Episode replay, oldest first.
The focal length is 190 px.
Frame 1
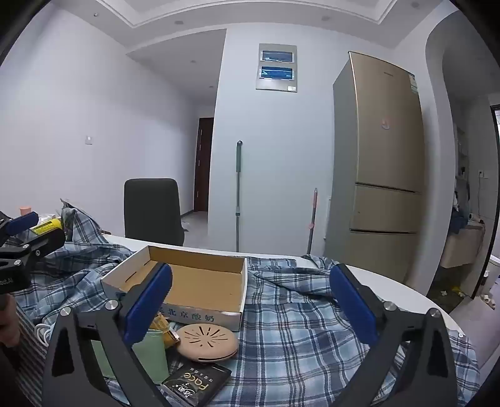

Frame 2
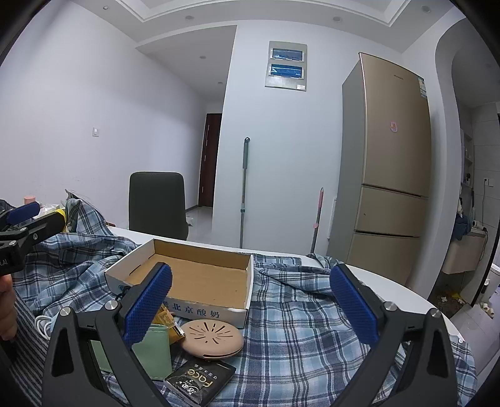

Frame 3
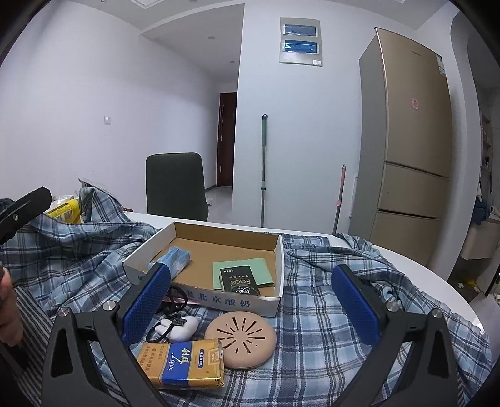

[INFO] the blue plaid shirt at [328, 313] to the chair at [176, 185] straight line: 3 feet
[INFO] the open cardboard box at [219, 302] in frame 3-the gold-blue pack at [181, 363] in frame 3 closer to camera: the gold-blue pack
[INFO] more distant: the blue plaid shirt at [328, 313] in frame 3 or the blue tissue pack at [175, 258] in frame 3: the blue tissue pack
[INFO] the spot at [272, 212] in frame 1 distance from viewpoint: 5 feet
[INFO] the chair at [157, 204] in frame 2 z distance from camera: 4 feet
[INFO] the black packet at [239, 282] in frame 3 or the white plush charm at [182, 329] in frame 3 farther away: the black packet
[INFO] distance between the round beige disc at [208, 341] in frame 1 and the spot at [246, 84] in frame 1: 5 feet
